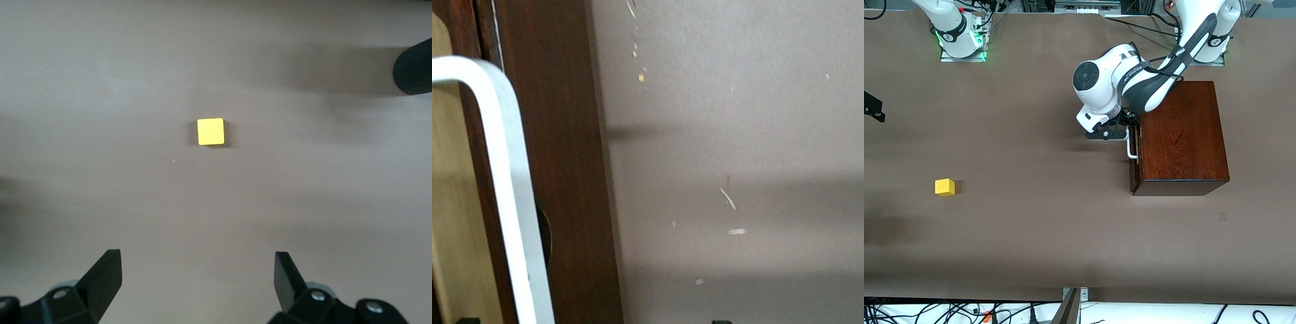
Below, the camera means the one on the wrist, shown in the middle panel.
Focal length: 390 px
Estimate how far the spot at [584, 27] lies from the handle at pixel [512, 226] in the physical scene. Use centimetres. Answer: 16.8 centimetres.
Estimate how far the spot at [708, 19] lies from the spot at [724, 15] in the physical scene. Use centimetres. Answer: 1.0 centimetres.
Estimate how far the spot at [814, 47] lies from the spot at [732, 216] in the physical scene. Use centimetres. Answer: 11.4 centimetres.
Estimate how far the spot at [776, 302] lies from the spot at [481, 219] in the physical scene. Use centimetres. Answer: 20.5 centimetres.
